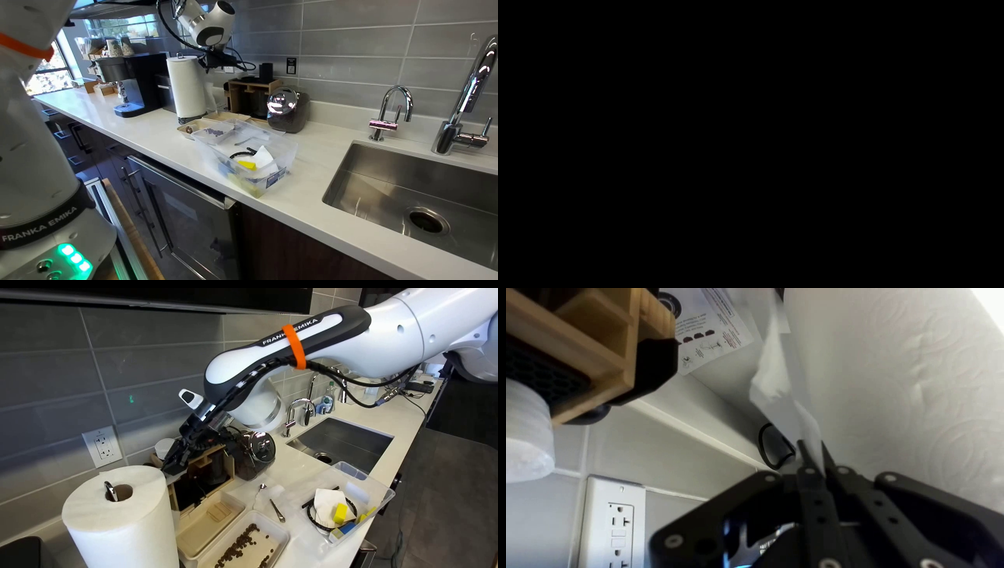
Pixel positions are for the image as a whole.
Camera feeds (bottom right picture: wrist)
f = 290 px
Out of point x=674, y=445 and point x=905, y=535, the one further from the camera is point x=674, y=445.
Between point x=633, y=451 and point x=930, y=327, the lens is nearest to point x=930, y=327.
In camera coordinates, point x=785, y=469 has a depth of seventy-six centimetres.
